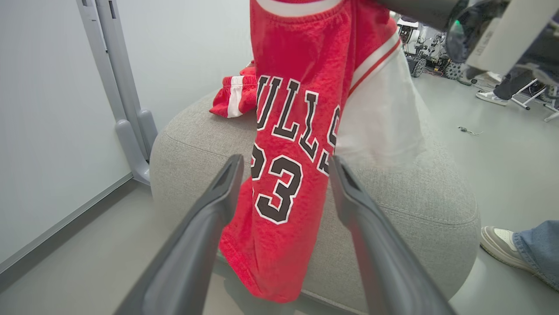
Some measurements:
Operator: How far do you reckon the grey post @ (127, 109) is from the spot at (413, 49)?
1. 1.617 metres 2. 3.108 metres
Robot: 2. 3.108 metres
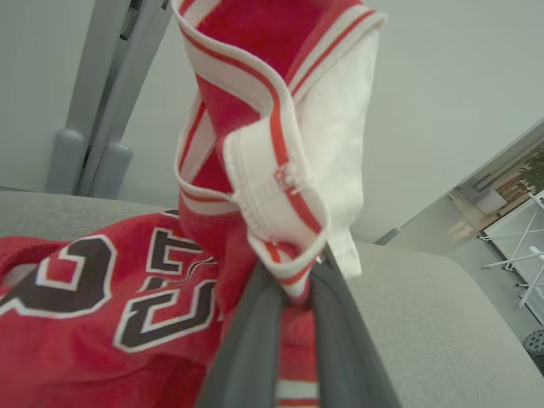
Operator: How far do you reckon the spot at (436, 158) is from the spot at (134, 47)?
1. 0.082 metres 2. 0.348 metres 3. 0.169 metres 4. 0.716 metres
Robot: 4. 0.716 metres
